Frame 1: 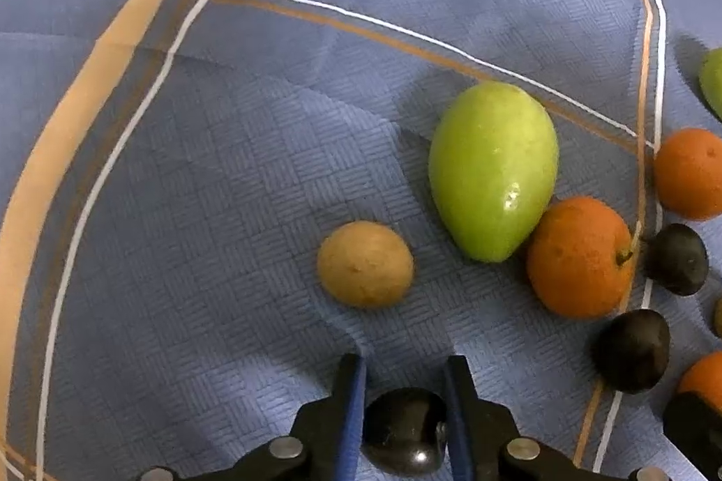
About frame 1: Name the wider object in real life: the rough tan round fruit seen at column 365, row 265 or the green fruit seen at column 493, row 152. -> the green fruit
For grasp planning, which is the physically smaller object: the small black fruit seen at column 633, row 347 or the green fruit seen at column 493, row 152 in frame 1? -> the small black fruit
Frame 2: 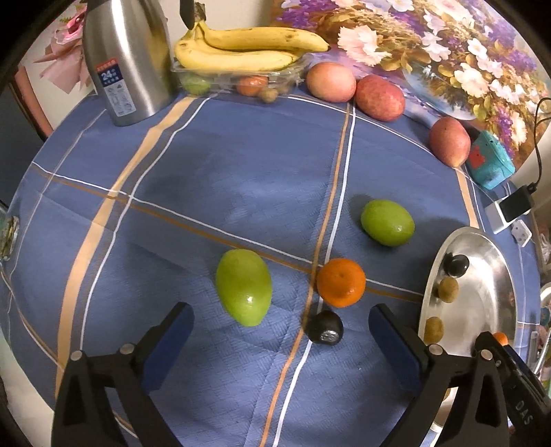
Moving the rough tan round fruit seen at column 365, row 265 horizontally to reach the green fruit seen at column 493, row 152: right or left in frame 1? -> right
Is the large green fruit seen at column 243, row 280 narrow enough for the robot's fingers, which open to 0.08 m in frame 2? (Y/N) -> Y
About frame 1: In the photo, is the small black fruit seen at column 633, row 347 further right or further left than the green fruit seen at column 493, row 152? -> right
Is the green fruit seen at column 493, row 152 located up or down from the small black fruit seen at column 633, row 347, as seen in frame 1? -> up
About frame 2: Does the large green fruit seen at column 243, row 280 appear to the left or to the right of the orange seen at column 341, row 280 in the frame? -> left
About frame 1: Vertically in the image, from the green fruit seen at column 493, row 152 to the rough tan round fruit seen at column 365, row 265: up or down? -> down
